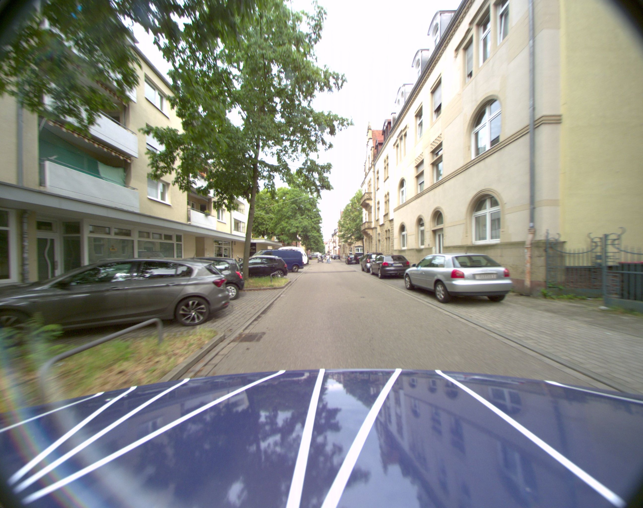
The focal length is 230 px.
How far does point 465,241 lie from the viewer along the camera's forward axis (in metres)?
10.4

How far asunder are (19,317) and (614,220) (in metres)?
13.8

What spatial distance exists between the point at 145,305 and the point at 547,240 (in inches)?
412

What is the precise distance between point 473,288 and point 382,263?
735 cm

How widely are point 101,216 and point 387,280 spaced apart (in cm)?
1295

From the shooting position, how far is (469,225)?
1011cm

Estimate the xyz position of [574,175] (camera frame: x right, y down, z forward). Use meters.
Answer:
(7.23, -2.33, 6.48)

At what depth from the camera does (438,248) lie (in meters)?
13.3

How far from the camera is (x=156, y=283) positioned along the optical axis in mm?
5815

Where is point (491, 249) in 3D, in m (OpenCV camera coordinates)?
(6.50, -0.25, 8.69)

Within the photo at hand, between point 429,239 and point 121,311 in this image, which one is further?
point 429,239

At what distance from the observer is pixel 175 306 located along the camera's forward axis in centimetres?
470

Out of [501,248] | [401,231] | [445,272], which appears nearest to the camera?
[445,272]

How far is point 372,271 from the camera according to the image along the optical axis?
15.7m

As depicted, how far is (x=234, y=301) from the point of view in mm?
7703

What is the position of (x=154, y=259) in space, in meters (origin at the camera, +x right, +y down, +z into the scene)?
(-9.79, 0.16, 13.16)

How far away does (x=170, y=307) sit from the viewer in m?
4.68

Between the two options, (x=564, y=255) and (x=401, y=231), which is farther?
(x=401, y=231)

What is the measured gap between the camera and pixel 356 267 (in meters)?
23.8

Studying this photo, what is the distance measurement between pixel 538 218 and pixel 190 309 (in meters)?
9.88

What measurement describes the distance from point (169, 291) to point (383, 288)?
7.87m

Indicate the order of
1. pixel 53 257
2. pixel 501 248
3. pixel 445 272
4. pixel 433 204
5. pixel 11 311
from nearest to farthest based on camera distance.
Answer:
pixel 11 311, pixel 445 272, pixel 501 248, pixel 53 257, pixel 433 204

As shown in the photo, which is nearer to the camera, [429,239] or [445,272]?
[445,272]
